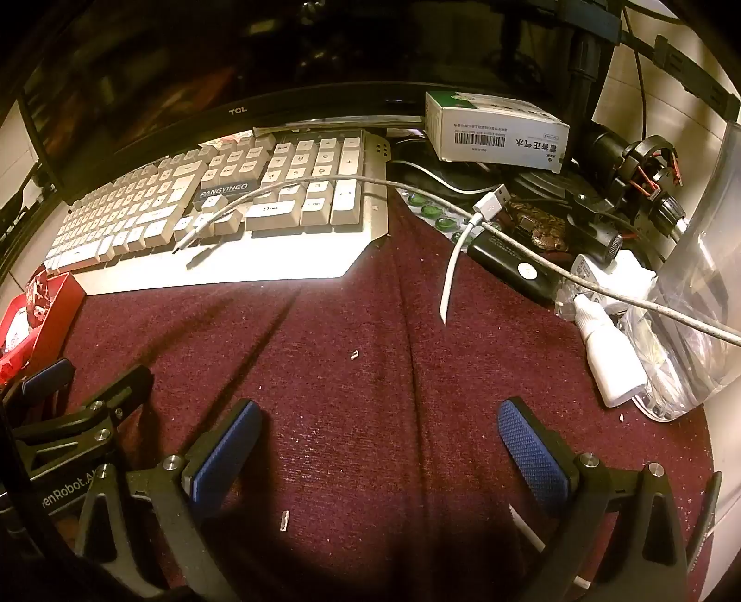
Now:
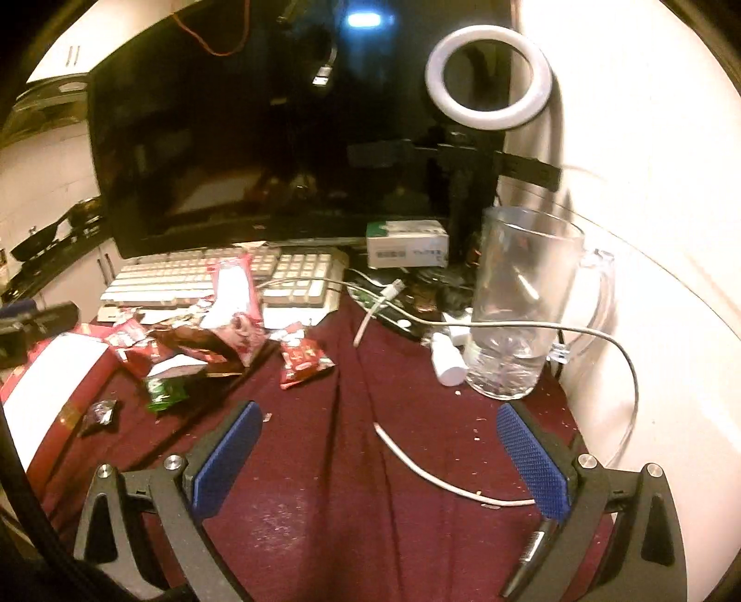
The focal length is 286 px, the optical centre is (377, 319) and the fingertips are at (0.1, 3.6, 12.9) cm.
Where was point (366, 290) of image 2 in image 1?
[436, 197]
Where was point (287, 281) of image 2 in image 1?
[287, 186]
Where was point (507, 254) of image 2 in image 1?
out of view
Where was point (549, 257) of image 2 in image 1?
out of view
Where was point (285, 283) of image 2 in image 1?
[285, 189]
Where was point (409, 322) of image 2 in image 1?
[533, 270]
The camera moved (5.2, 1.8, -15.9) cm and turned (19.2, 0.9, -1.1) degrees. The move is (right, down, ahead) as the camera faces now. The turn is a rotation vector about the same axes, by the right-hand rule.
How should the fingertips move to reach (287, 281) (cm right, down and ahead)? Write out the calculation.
Same point in image 1: (287, 186)
Lens distortion: too large to triangulate
Depth by eye: about 35.0 cm
Right of the camera: about -11.5 cm
Down from the camera: about -4.8 cm
Offset = (right, down, depth) - fingertips = (-11.5, -4.8, 35.0) - (0.1, 3.6, 12.9) = (-11.6, -8.4, 22.1) cm
Between the fingers? no
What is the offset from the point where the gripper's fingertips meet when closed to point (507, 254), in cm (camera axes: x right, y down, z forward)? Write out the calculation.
Same point in image 1: out of view, so can't triangulate
Depth by eye: about 17.5 cm
Right of the camera: about 8.8 cm
Down from the camera: about -4.4 cm
Offset = (right, down, depth) - fingertips = (8.8, -4.4, 17.5) - (0.1, 3.6, 12.9) = (8.7, -8.0, 4.6) cm
Between the fingers? no
